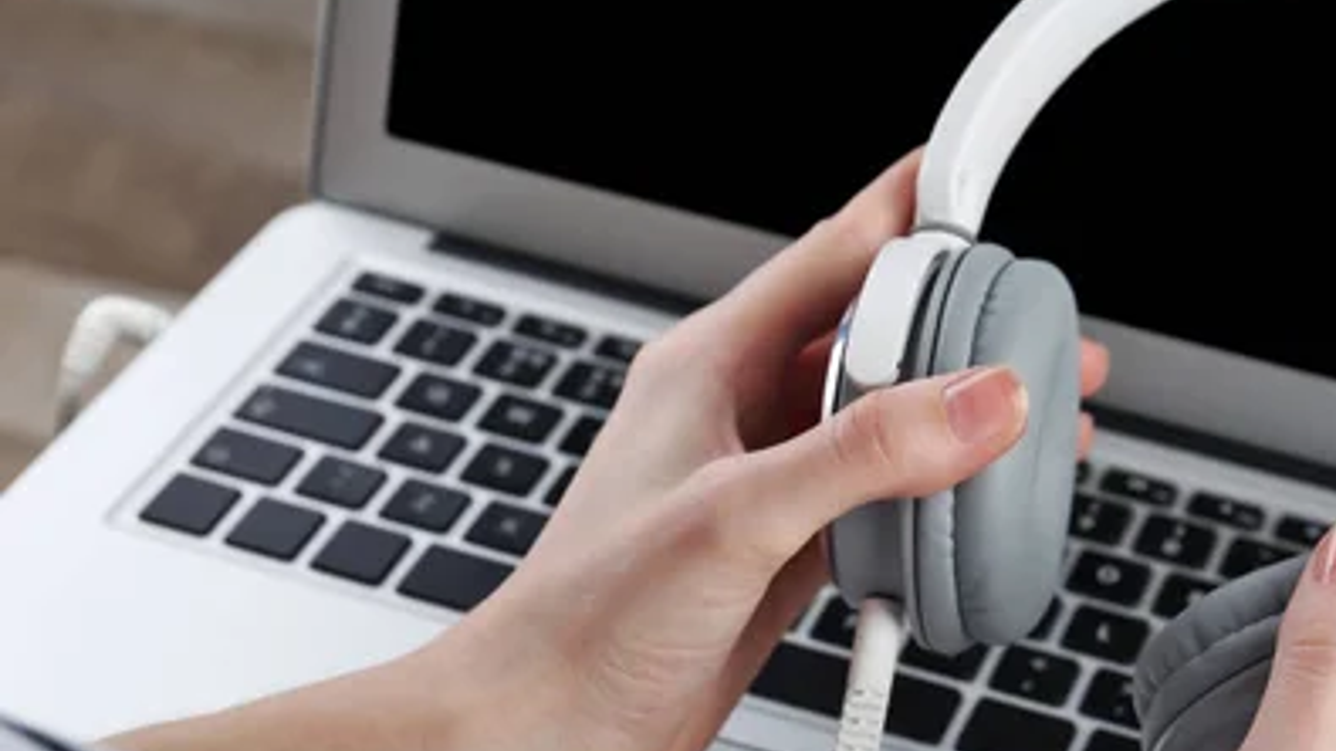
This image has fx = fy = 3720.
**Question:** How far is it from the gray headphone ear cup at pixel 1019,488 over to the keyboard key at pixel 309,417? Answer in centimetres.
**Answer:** 24.1 cm

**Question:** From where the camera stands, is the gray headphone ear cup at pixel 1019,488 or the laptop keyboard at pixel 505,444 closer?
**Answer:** the gray headphone ear cup

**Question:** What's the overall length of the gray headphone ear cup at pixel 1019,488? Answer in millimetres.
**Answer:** 70 mm

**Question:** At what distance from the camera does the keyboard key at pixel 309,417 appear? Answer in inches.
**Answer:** 33.4 in

